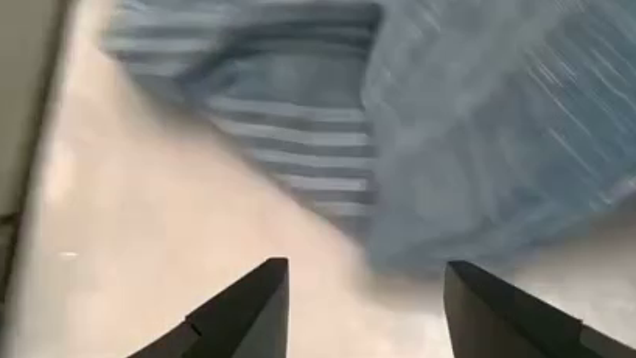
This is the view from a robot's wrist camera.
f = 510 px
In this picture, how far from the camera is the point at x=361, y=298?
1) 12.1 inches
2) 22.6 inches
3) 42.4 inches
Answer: 1) 12.1 inches
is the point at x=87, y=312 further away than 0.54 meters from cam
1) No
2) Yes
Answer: 1) No
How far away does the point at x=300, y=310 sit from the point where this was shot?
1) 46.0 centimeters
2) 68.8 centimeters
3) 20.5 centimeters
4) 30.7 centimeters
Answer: 4) 30.7 centimeters
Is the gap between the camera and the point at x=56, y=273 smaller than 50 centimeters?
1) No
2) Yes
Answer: 2) Yes
